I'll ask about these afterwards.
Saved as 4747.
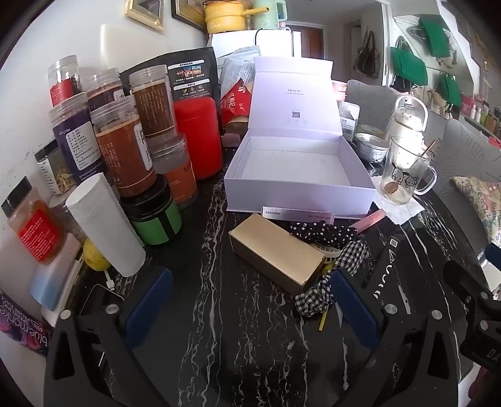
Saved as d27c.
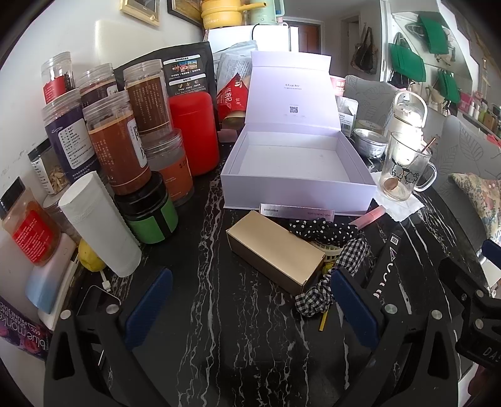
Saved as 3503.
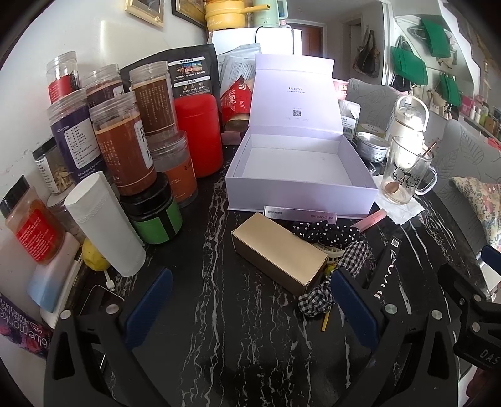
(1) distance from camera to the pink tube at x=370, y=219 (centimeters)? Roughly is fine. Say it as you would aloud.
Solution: twenty-five centimetres
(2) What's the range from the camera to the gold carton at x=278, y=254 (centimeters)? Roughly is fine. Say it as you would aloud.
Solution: nineteen centimetres
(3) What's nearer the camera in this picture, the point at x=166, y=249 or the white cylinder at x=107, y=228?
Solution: the white cylinder at x=107, y=228
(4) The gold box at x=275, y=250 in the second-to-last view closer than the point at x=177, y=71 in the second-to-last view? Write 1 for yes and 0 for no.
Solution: 1
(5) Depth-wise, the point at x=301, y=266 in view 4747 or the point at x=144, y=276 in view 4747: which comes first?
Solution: the point at x=301, y=266 in view 4747
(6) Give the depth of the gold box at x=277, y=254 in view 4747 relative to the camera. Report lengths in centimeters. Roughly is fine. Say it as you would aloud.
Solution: nineteen centimetres
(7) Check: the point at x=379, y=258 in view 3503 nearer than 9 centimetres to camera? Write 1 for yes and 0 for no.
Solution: 0
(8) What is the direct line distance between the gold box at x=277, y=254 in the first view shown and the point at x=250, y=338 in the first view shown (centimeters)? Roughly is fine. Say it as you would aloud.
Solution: nine centimetres
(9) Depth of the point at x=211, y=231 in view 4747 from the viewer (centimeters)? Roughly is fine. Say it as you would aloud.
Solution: twenty-seven centimetres
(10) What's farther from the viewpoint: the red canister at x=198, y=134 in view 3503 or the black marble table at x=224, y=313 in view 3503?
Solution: the red canister
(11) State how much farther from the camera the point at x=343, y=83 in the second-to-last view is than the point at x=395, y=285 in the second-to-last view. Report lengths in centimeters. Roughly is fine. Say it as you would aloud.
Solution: twenty-nine centimetres
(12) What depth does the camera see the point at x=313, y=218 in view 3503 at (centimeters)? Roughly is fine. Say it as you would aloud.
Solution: twenty-two centimetres
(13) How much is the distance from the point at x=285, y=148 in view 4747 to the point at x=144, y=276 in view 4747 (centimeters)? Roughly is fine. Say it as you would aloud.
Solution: thirty-nine centimetres
